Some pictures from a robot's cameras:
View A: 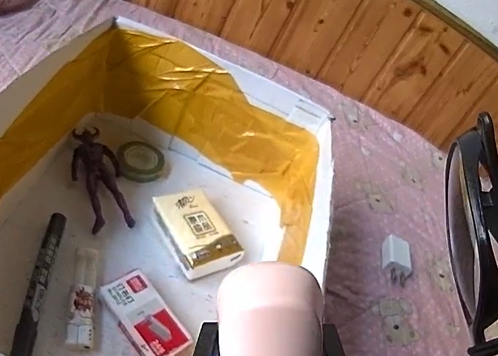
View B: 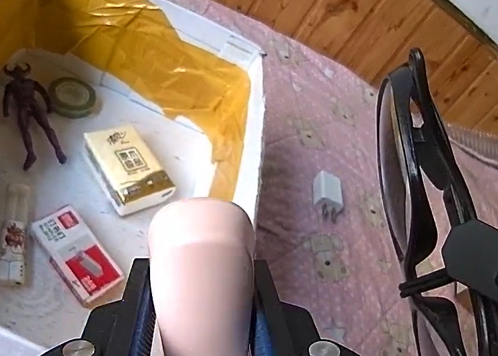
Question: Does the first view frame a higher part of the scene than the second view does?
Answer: Yes.

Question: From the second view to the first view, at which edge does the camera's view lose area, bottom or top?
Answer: Bottom.

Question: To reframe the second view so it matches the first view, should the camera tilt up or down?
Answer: Up.

